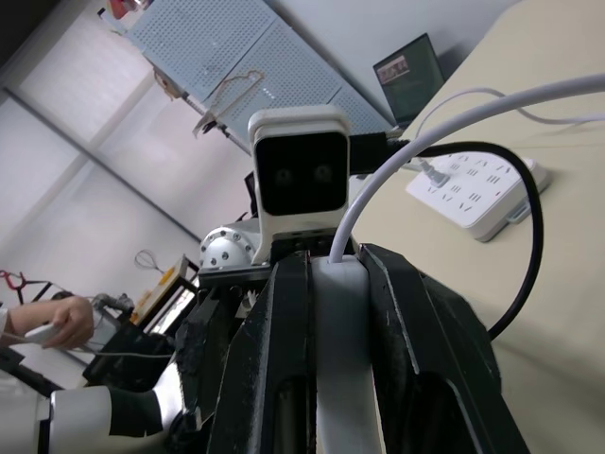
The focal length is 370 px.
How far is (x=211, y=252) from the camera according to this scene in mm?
292

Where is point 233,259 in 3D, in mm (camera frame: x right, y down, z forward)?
(-47, 24, 278)

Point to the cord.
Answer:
[370,186]

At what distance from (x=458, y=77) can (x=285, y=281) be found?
735 millimetres

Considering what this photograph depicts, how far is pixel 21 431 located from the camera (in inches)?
11.22

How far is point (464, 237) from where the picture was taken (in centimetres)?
37.0

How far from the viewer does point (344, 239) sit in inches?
3.72

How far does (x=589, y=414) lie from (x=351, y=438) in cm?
18.6

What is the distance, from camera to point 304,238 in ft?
0.61

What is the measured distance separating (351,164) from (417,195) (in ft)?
0.97

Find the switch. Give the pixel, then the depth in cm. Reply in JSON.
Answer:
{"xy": [344, 368], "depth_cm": 8.5}

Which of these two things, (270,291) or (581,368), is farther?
(581,368)

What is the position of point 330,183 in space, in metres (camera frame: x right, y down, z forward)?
(0.015, -0.019, 0.167)

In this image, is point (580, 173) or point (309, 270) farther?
point (580, 173)

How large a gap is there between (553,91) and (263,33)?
159.2cm

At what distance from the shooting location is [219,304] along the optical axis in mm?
179

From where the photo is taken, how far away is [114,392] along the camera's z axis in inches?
13.38

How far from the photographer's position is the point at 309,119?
0.15 m

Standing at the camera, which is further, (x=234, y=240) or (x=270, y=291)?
(x=234, y=240)
